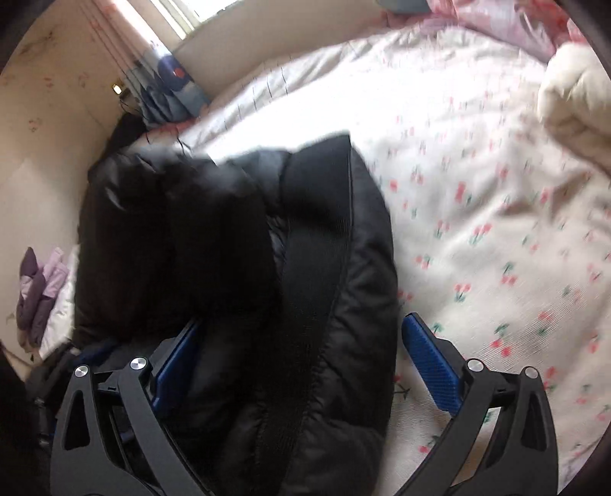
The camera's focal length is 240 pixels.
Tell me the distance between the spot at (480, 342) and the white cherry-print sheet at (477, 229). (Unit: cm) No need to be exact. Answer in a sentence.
From the spot at (480, 342) to the white cherry-print sheet at (477, 229) it is 9 cm.
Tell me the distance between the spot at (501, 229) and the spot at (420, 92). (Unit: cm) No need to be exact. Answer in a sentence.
From the spot at (501, 229) to the spot at (420, 92) it is 28 cm.
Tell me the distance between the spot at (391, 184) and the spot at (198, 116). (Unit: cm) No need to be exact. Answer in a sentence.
From the spot at (391, 184) to the spot at (198, 116) it is 104 cm.
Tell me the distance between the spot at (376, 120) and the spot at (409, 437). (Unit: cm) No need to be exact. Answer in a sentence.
From the spot at (376, 120) to the spot at (409, 437) it is 35 cm.
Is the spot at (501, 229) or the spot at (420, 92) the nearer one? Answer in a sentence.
Out of the spot at (501, 229) and the spot at (420, 92), closest to the camera is the spot at (501, 229).
